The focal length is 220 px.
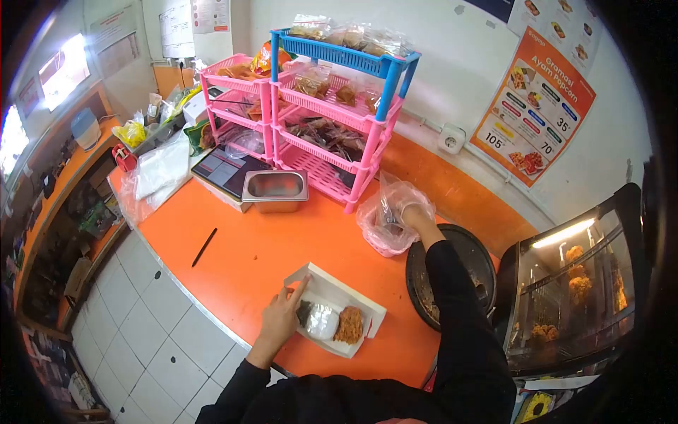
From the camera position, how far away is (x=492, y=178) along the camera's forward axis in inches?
23.07

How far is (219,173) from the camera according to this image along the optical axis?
0.636m

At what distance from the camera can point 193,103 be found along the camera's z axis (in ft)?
2.270

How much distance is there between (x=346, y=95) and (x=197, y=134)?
54.4 centimetres

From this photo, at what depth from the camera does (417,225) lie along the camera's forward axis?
50.0cm

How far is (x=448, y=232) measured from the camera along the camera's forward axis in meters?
0.610

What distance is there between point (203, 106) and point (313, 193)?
55.3cm

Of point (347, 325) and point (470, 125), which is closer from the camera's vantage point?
point (347, 325)

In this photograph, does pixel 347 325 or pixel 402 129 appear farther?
pixel 402 129

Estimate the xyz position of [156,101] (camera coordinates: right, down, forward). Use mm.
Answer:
(-828, -535, 710)

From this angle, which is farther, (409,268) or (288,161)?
(288,161)

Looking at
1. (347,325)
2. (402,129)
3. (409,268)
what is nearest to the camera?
(347,325)

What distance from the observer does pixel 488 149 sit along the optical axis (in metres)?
0.543

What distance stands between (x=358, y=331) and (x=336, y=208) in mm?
367

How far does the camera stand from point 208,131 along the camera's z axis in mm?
707

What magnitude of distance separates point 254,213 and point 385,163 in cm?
56.8

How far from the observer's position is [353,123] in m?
0.459

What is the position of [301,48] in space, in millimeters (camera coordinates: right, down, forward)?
(-53, -343, 363)

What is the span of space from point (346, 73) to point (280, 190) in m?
0.420

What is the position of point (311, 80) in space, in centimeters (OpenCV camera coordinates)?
(-3.8, -32.2, 46.6)

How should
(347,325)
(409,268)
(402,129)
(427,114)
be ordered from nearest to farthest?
(347,325) < (409,268) < (427,114) < (402,129)

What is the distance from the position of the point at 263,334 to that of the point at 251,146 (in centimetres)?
58.8

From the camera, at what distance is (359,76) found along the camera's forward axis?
0.509 m
